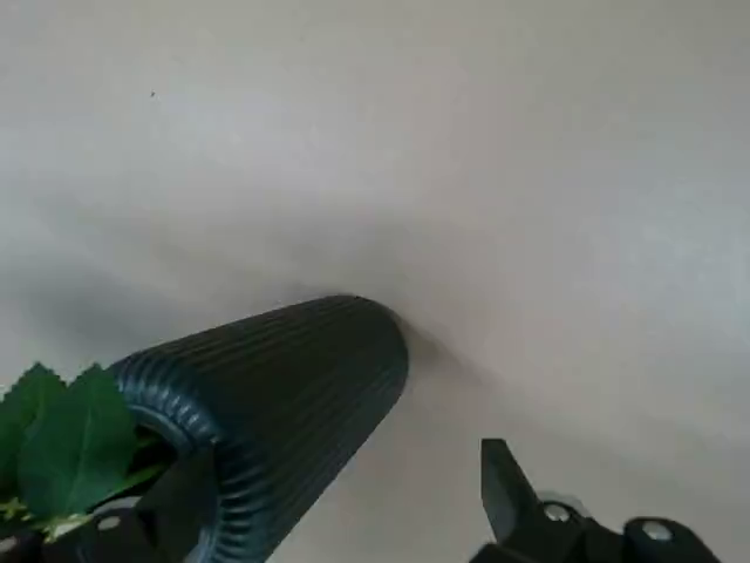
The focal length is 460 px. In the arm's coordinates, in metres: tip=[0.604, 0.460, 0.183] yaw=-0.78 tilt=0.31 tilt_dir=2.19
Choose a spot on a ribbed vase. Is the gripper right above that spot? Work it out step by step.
Ribbed vase: pixel (283, 392)
Where the gripper would land: (439, 345)
Error right in the picture ≈ -0.034 m
Error up in the picture ≈ 0.010 m (measured in the arm's xy plane; from this camera angle, the point appears below the landing spot)
Picture right, in the arm's axes = (cos(yaw), sin(yaw)) = (cos(-0.78), sin(-0.78)) = (0.711, -0.703)
Picture up, in the arm's axes = (-sin(yaw), cos(yaw)) = (0.703, 0.711)
Move = error right × picture right + error up × picture up = -0.034 × (0.711, -0.703) + 0.010 × (0.703, 0.711) = (-0.017, 0.031) m
Target = tip + move = (0.604, 0.460) + (-0.017, 0.031) = (0.587, 0.491) m
Distance to move = √((-0.017)² + 0.031²) = 0.035 m
Lined up (within 0.02 m)? 0.035 ≥ 0.02, so no
